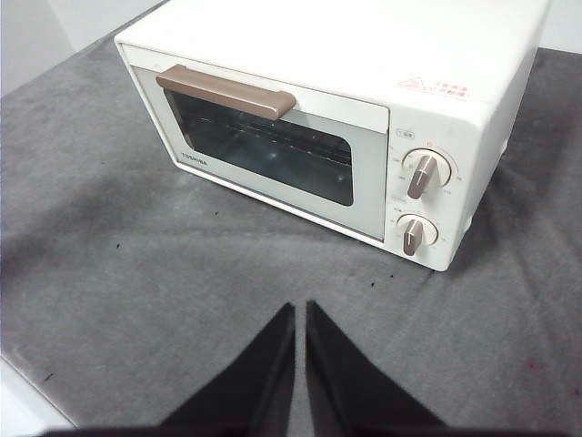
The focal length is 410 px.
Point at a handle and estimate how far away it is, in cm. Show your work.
Pixel: (255, 100)
Edge pixels: (222, 105), (228, 80)
Span in the image = √((228 − 222)² + (105 − 80)²) = 26 px
True span ≈ 2.3 cm
Distance from the camera = focal length × true span / span in the image = 410 × 2.3 / 26 = 36.3 cm
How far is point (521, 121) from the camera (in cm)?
54.8
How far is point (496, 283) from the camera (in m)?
0.406
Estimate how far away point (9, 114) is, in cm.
72.9
